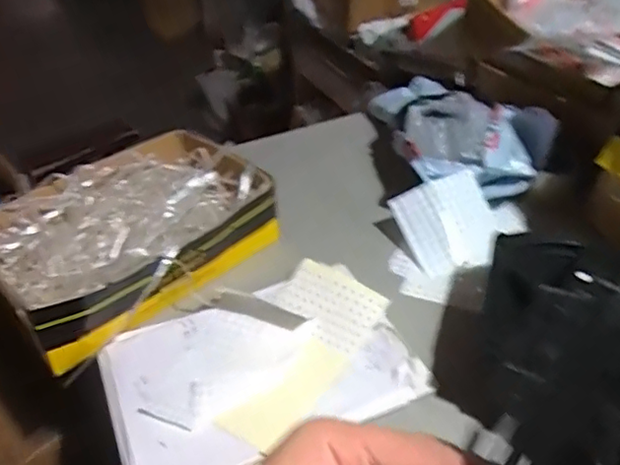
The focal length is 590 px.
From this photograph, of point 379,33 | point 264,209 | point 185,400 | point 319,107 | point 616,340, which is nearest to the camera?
point 616,340

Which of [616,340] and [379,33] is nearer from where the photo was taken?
[616,340]

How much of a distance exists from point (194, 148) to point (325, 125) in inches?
12.54

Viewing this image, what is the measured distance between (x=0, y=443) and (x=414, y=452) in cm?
85.7

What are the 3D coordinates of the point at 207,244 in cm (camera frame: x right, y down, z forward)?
(-12.6, 1.5, 72.3)

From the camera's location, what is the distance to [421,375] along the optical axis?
0.638 metres

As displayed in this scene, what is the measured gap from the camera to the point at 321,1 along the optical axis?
1.428m

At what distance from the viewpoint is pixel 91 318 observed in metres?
0.662

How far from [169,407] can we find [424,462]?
1.438 feet

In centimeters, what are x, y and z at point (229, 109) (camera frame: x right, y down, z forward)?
(-36.4, -55.2, 265.3)

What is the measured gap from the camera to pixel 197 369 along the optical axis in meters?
0.653

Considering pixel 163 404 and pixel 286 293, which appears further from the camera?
pixel 286 293

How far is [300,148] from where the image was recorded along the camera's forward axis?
1.081 metres

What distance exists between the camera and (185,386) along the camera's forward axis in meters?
0.637

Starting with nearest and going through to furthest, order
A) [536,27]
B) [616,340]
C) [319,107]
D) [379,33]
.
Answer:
[616,340]
[536,27]
[379,33]
[319,107]

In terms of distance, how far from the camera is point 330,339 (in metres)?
0.676

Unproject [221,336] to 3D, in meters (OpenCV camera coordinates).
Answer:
(-0.105, 0.122, 0.695)

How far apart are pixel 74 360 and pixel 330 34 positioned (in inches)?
42.87

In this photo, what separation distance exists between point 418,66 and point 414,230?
57.7cm

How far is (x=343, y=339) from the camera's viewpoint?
0.674m

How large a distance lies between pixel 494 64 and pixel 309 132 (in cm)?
34.4

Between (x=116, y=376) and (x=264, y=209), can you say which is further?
(x=264, y=209)

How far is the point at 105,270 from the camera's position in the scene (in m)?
0.652
